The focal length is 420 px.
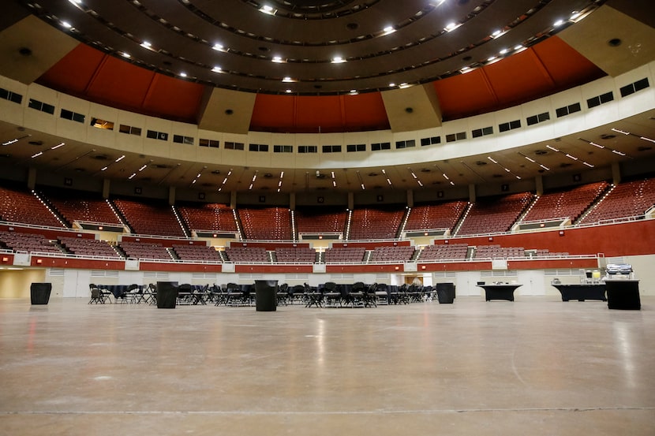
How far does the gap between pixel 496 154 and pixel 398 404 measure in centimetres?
2710

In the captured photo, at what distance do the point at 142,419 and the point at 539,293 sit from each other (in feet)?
88.1

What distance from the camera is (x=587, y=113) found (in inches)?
886

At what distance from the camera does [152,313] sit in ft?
35.0

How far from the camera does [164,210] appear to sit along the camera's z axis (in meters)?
33.6

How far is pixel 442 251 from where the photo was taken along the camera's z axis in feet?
93.5

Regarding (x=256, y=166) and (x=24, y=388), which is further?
(x=256, y=166)

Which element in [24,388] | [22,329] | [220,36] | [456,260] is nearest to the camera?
[24,388]

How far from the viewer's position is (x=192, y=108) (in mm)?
27875

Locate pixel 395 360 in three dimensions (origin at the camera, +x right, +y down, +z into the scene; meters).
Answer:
(0.56, 1.16, 3.39)

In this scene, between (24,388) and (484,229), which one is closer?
(24,388)

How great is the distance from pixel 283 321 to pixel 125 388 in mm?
5598

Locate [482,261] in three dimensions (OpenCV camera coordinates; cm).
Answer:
(974, 273, 2614)

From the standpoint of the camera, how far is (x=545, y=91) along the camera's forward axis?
25.1m

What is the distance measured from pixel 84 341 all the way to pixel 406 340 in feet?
11.8

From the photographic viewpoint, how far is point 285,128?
99.6ft

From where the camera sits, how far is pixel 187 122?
91.7 ft

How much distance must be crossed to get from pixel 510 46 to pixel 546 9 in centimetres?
306

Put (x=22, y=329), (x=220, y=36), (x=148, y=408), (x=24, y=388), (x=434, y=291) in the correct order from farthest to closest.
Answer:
(x=434, y=291) → (x=220, y=36) → (x=22, y=329) → (x=24, y=388) → (x=148, y=408)

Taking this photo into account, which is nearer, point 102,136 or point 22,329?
point 22,329

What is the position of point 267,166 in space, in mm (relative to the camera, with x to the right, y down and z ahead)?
(-4215, -3581, 29062)

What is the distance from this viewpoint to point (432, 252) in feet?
94.4

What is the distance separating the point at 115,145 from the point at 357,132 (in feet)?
51.1
